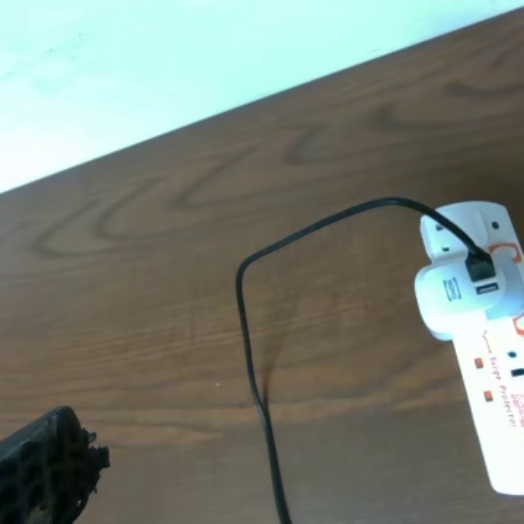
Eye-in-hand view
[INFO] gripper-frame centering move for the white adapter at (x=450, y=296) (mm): 96 right, then 82 down
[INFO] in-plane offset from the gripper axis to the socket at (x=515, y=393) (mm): 138 right, then 138 down
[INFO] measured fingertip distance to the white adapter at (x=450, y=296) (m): 0.241
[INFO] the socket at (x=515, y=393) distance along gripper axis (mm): 174
